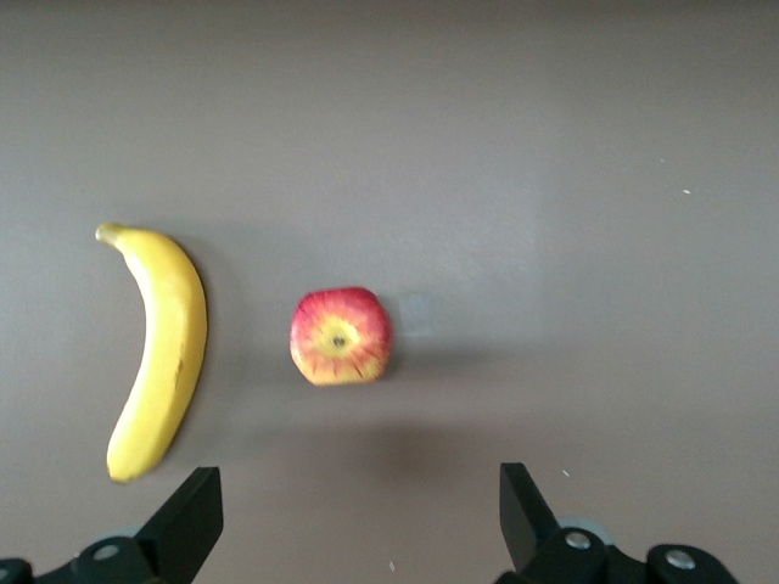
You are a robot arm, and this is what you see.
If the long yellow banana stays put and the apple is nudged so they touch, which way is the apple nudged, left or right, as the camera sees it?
left

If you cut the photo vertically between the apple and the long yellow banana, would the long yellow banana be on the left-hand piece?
yes

